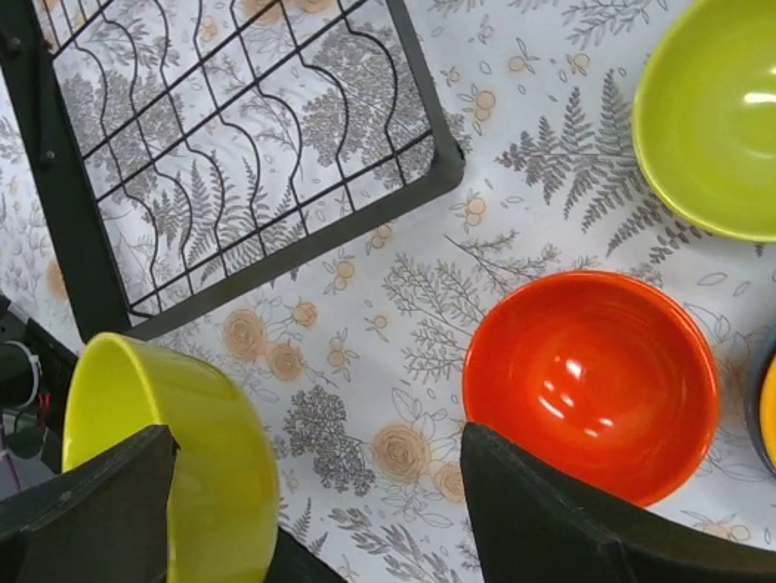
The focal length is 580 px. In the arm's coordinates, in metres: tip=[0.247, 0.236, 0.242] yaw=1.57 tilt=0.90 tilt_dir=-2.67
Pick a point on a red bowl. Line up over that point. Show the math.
Red bowl: pixel (591, 370)
Spot straight below the gripper: (489, 369)
Offset right in the picture ≈ 0.047 m
Offset up in the picture ≈ 0.000 m
Picture right, in the arm's axes = (cos(yaw), sin(yaw)) = (cos(1.57), sin(1.57)) = (0.001, 1.000)
Picture up, in the arm's axes = (-sin(yaw), cos(yaw)) = (-1.000, 0.001)
Move = offset right × picture right + offset up × picture up = 0.047 × (0.001, 1.000) + 0.000 × (-1.000, 0.001) = (0.000, 0.047) m
Target = tip + move = (0.247, 0.236) + (0.000, 0.047) = (0.247, 0.283) m
Length of the move = √(0.000² + 0.047²) = 0.047 m
Lined up to begin with (within 0.02 m)? 0.047 ≥ 0.02, so no
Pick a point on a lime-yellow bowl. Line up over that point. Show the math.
Lime-yellow bowl: pixel (223, 444)
Spot straight below the gripper: (489, 369)
Offset right in the picture ≈ -0.036 m
Offset up in the picture ≈ -0.008 m
Picture right, in the arm's axes = (cos(yaw), sin(yaw)) = (cos(1.57), sin(1.57)) = (0.001, 1.000)
Picture up, in the arm's axes = (-sin(yaw), cos(yaw)) = (-1.000, 0.001)
Move = offset right × picture right + offset up × picture up = -0.036 × (0.001, 1.000) + (-0.008) × (-1.000, 0.001) = (0.008, -0.036) m
Target = tip + move = (0.247, 0.236) + (0.008, -0.036) = (0.255, 0.200) m
Length of the move = √(0.008² + (-0.036)²) = 0.037 m
Lined up to begin with (within 0.02 m)? 0.037 ≥ 0.02, so no
